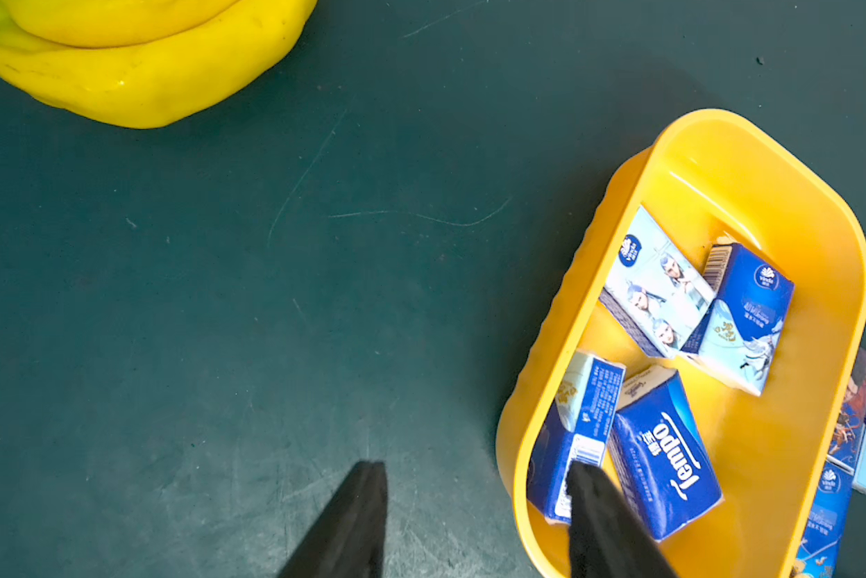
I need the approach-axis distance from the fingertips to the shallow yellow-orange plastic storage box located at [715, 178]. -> About 0.226 metres, forward only.
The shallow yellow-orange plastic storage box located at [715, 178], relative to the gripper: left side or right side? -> My answer: right.
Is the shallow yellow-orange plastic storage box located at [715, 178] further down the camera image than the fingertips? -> No.
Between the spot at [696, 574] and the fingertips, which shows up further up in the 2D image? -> In the 2D image, the fingertips appear further up.
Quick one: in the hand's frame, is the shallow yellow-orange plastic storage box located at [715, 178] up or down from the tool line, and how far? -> You'd move 0.022 metres down.
